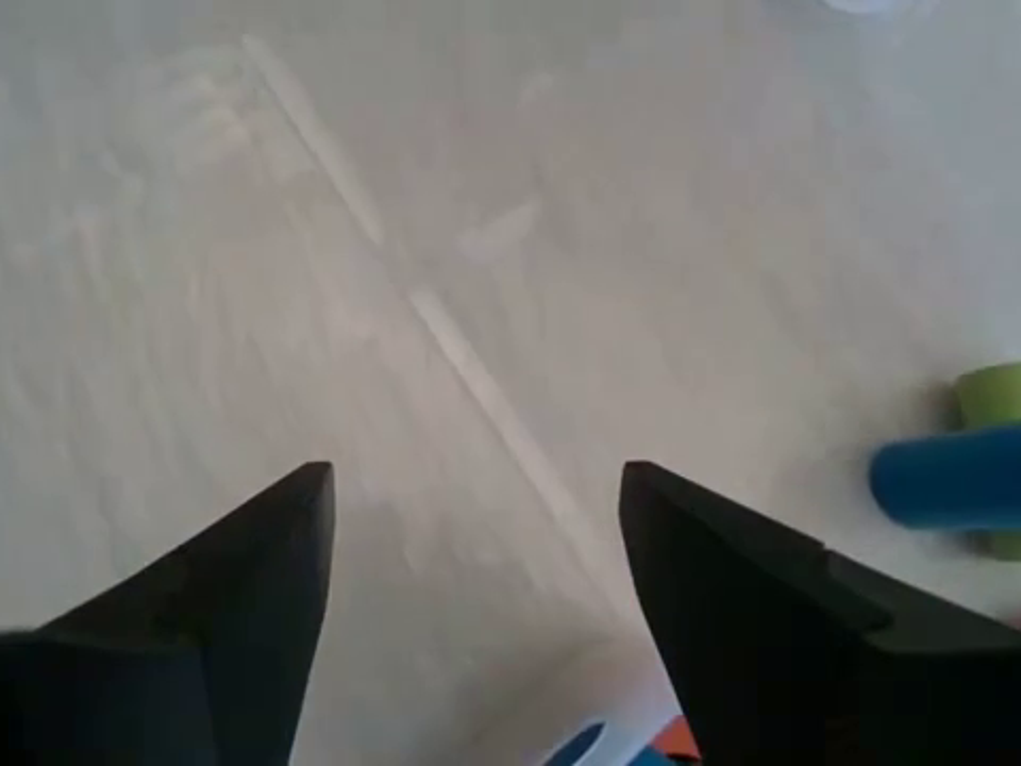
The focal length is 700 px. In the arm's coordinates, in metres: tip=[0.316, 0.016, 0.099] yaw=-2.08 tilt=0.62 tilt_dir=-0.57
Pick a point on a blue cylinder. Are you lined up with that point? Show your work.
Blue cylinder: at (994, 473)
Spot straight below the gripper: (438, 535)
Error right in the image ~ 0.149 m
Error up in the image ~ 0.014 m
Image right, in the arm's axes = (cos(yaw), sin(yaw)) = (cos(-2.08), sin(-2.08)) = (-0.487, -0.873)
Image up, in the arm's axes = (-sin(yaw), cos(yaw)) = (0.873, -0.487)
Move = error right * image right + error up * image up = 0.149 * (-0.487, -0.873) + 0.014 * (0.873, -0.487) = (-0.060, -0.137) m
Goal = tip + move = (0.316, 0.016) + (-0.060, -0.137) = (0.256, -0.121) m
Distance to move = sqrt((-0.060)**2 + (-0.137)**2) = 0.150 m
Lined up (within 0.02 m)? 0.150 >= 0.02, so no
